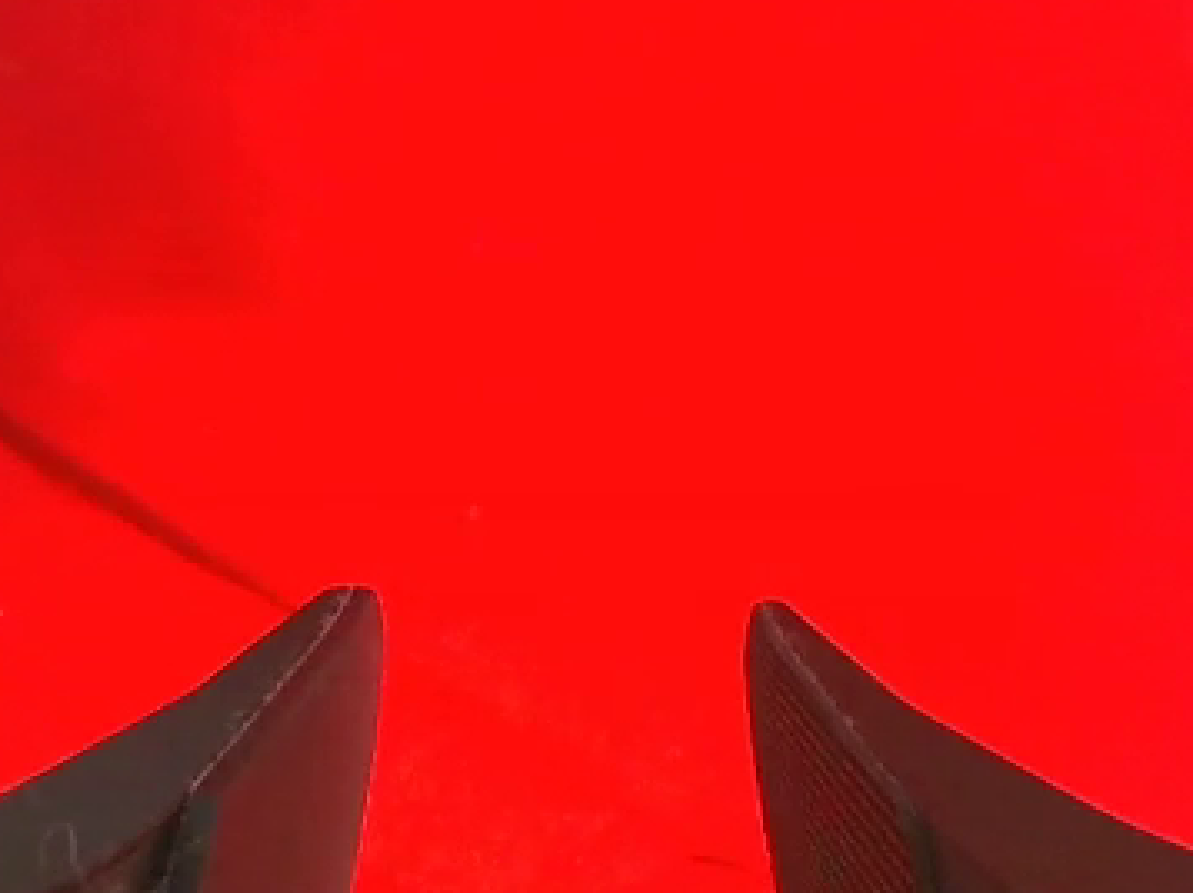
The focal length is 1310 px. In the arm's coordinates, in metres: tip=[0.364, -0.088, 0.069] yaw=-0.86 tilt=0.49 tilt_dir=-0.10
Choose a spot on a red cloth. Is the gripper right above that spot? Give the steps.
Red cloth: at (984, 158)
Going straight down, the gripper lands at: (424, 413)
Gap right in the image ~ 0.089 m
Gap up in the image ~ 0.029 m
Image right, in the arm's axes = (cos(yaw), sin(yaw)) = (cos(-0.86), sin(-0.86)) = (0.652, -0.758)
Image up, in the arm's axes = (-sin(yaw), cos(yaw)) = (0.758, 0.652)
Move = gap right * image right + gap up * image up = 0.089 * (0.652, -0.758) + 0.029 * (0.758, 0.652) = (0.080, -0.049) m
New position = tip + move = (0.364, -0.088) + (0.080, -0.049) = (0.444, -0.137) m
Length of the move = sqrt(0.080**2 + (-0.049)**2) = 0.094 m
Lined up (within 0.02 m)? 0.094 >= 0.02, so no
